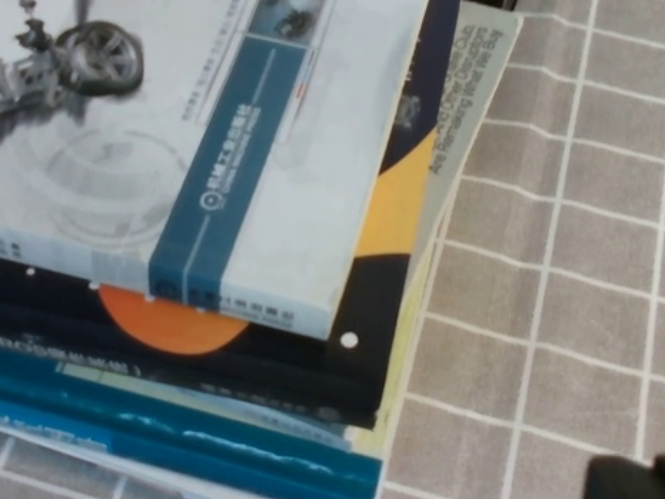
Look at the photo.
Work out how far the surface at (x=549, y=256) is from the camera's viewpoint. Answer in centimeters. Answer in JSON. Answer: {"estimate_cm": 40.3}
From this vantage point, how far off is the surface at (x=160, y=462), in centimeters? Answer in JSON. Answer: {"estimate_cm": 28.5}
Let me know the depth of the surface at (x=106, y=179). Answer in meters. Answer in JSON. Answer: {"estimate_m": 0.251}
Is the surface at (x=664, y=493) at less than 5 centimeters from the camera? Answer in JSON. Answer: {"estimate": false}
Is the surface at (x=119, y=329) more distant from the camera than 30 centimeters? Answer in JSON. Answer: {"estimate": false}
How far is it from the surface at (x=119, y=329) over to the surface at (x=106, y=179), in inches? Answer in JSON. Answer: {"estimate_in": 1.7}
